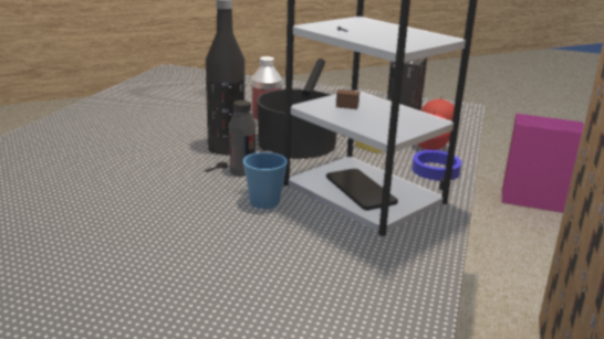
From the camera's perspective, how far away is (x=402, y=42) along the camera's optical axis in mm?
806

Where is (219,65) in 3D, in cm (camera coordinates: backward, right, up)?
(-112.4, -15.4, 19.5)

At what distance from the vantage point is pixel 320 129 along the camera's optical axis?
1182 mm

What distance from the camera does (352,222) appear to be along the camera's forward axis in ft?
3.180

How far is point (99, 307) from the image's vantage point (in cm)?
75.4

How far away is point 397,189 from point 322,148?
210 mm

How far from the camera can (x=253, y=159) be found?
1.017 metres

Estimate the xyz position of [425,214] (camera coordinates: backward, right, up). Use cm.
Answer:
(-100.1, 20.7, -7.6)

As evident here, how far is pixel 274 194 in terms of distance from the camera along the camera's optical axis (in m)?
0.993

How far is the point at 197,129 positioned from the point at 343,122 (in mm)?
466

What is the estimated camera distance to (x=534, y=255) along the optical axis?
208.5cm

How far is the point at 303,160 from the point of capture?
1.189 m

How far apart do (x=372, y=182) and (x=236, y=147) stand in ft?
0.831

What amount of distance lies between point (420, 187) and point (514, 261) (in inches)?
45.07

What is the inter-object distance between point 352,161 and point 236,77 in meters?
0.275

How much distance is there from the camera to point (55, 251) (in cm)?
86.7

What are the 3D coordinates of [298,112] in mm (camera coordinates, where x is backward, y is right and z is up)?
(-1011, -7, 97)

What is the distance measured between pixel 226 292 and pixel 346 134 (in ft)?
1.023
